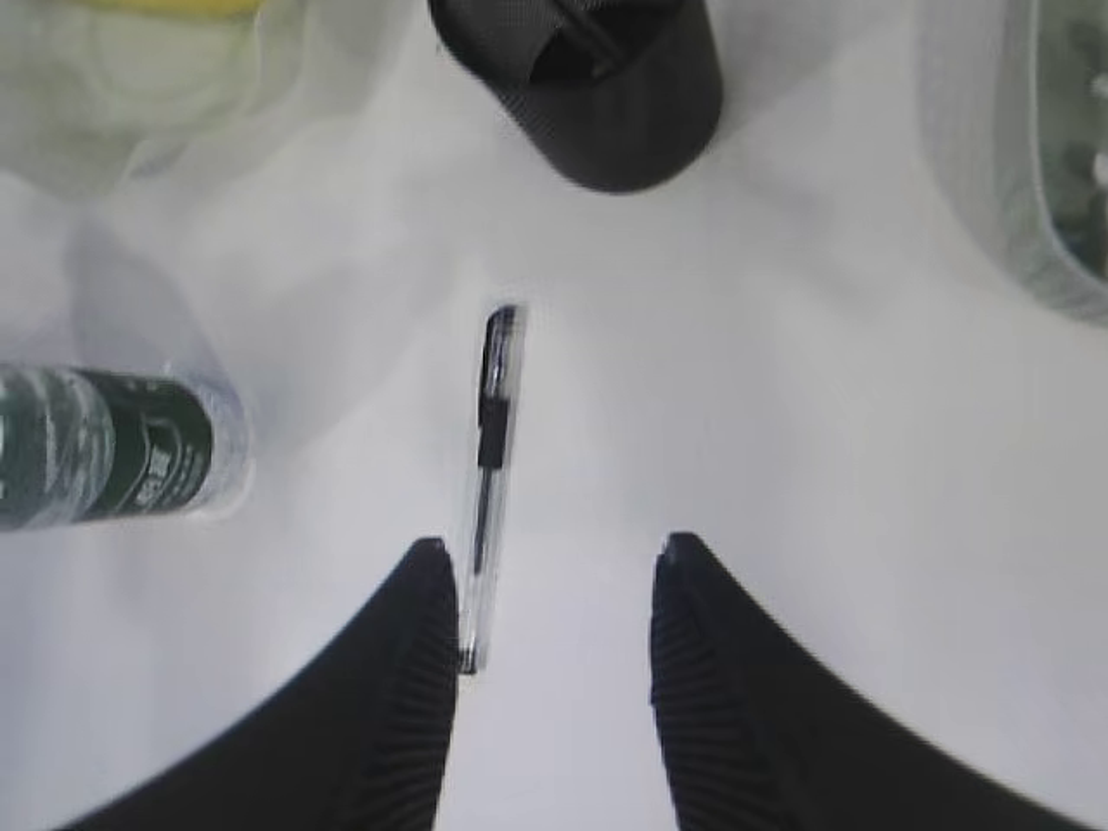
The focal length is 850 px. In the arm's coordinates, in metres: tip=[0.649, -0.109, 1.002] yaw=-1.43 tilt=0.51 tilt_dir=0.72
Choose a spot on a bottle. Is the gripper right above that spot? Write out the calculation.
Bottle: pixel (109, 447)
Where the gripper would land: (701, 443)
Gap right in the picture ~ -0.197 m
Gap up in the picture ~ 0.003 m
Picture right, in the arm's axes = (cos(yaw), sin(yaw)) = (cos(-1.43), sin(-1.43)) = (0.140, -0.990)
Picture up, in the arm's axes = (-sin(yaw), cos(yaw)) = (0.990, 0.140)
Move = gap right * picture right + gap up * picture up = -0.197 * (0.140, -0.990) + 0.003 * (0.990, 0.140) = (-0.025, 0.195) m
New position = tip + move = (0.649, -0.109) + (-0.025, 0.195) = (0.624, 0.086) m
Length of the move = sqrt((-0.025)**2 + 0.195**2) = 0.197 m
Lined up (within 0.02 m)? 0.197 >= 0.02, so no
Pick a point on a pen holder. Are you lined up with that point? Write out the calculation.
Pen holder: pixel (606, 78)
Where the gripper would land: (701, 443)
Gap right in the picture ~ -0.018 m
Gap up in the picture ~ 0.112 m
Picture right, in the arm's axes = (cos(yaw), sin(yaw)) = (cos(-1.43), sin(-1.43)) = (0.140, -0.990)
Picture up, in the arm's axes = (-sin(yaw), cos(yaw)) = (0.990, 0.140)
Move = gap right * picture right + gap up * picture up = -0.018 * (0.140, -0.990) + 0.112 * (0.990, 0.140) = (0.108, 0.034) m
New position = tip + move = (0.649, -0.109) + (0.108, 0.034) = (0.757, -0.075) m
Length of the move = sqrt(0.108**2 + 0.034**2) = 0.113 m
Lined up (within 0.02 m)? 0.113 >= 0.02, so no
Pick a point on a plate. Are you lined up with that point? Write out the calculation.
Plate: pixel (141, 78)
Where the gripper would land: (701, 443)
Gap right in the picture ~ -0.269 m
Gap up in the picture ~ 0.171 m
Picture right, in the arm's axes = (cos(yaw), sin(yaw)) = (cos(-1.43), sin(-1.43)) = (0.140, -0.990)
Picture up, in the arm's axes = (-sin(yaw), cos(yaw)) = (0.990, 0.140)
Move = gap right * picture right + gap up * picture up = -0.269 * (0.140, -0.990) + 0.171 * (0.990, 0.140) = (0.132, 0.290) m
New position = tip + move = (0.649, -0.109) + (0.132, 0.290) = (0.781, 0.181) m
Length of the move = sqrt(0.132**2 + 0.290**2) = 0.319 m
Lined up (within 0.02 m)? 0.319 >= 0.02, so no
